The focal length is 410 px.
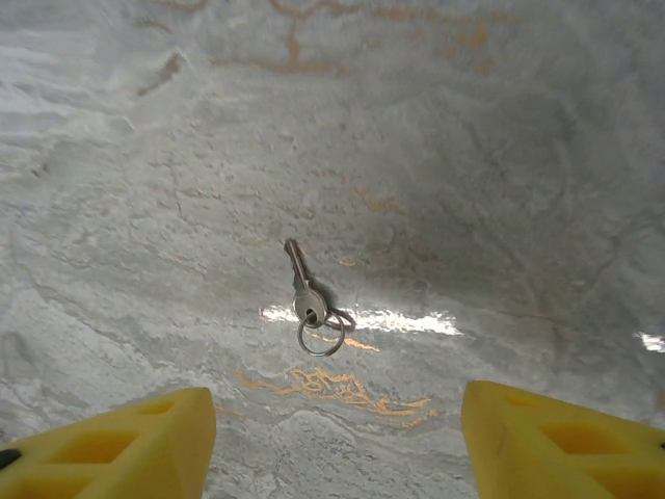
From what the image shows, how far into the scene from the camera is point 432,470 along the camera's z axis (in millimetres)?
134

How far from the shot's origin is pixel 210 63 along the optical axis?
0.13m

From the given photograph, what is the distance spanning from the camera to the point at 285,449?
0.519ft

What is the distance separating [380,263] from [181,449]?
72 millimetres

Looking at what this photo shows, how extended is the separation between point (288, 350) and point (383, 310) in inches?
1.61

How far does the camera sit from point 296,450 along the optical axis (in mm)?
156

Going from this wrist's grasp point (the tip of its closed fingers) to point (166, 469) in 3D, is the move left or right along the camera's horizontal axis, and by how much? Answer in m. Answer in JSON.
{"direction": "left", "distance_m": 0.030}

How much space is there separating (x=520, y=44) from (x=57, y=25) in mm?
164

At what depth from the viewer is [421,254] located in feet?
0.39

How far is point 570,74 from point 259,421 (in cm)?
15.3

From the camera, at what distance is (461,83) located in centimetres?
10.4

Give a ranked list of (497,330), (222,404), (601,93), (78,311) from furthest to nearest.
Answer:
(78,311)
(222,404)
(497,330)
(601,93)

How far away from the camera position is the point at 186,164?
14.4cm

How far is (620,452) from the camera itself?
0.208ft

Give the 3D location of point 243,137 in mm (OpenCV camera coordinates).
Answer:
(-30, -36, 133)

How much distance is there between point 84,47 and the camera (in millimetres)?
150

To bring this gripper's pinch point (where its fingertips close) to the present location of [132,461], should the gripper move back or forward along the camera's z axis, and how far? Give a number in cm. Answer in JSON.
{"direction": "back", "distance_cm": 3.2}

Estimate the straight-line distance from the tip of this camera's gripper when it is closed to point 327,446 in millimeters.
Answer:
67

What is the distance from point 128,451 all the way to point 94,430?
12 millimetres

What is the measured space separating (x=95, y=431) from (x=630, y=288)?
0.398 ft

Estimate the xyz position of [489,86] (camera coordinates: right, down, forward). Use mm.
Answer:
(39, -41, 101)

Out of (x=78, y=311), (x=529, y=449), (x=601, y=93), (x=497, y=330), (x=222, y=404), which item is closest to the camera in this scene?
(x=529, y=449)

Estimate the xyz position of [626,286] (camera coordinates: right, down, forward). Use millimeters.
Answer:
(72, 9, 100)

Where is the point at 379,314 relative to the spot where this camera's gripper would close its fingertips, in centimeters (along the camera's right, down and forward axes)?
(1.3, -1.5, 3.5)

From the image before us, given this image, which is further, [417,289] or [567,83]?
[417,289]

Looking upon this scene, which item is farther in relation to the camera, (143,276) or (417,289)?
(143,276)

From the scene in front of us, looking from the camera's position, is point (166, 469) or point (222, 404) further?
point (222, 404)
